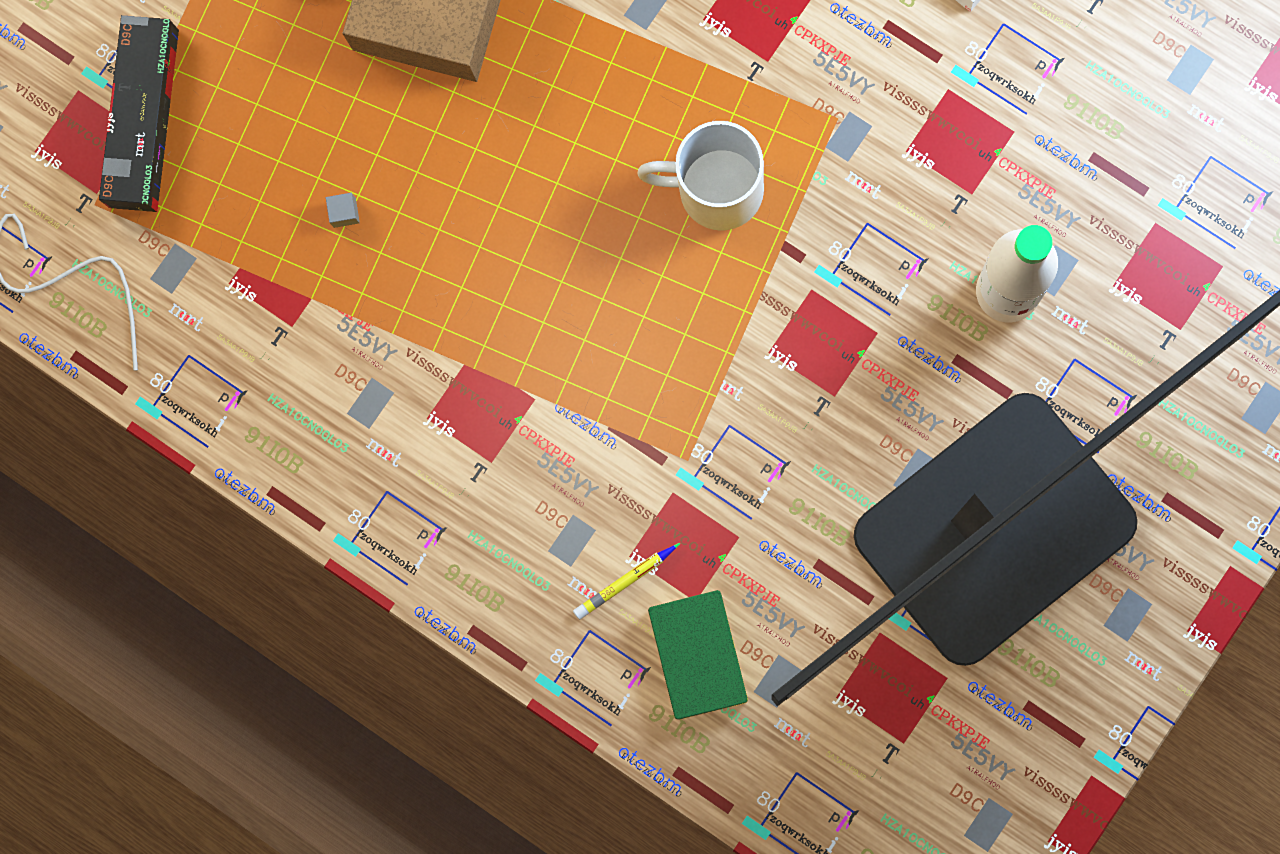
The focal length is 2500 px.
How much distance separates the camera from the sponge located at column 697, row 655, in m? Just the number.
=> 2.26
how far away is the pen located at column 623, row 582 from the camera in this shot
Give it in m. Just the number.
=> 2.29
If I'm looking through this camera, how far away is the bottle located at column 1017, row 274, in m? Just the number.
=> 2.14
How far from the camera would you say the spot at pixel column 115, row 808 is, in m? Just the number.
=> 3.16
